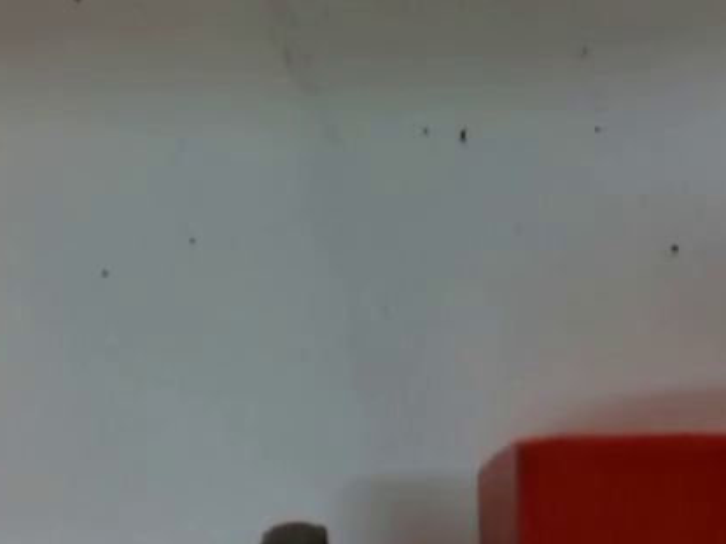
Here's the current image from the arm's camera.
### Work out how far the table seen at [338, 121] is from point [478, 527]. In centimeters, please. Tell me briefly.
A straight line from the table seen at [338, 121] to point [478, 527] would be 6.3 cm long.

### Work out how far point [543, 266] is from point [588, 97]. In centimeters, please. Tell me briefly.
A straight line from point [543, 266] to point [588, 97] would be 2.7 cm long.

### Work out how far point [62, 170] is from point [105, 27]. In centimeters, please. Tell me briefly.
A straight line from point [62, 170] to point [105, 27] would be 2.4 cm long.

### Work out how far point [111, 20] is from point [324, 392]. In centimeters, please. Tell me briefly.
A straight line from point [111, 20] to point [324, 392] would be 6.7 cm long.

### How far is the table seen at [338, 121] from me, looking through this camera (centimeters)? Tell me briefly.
The table seen at [338, 121] has a depth from the camera of 16.2 cm.

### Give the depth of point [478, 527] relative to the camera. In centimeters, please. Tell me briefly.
Point [478, 527] is at a depth of 14.6 cm.

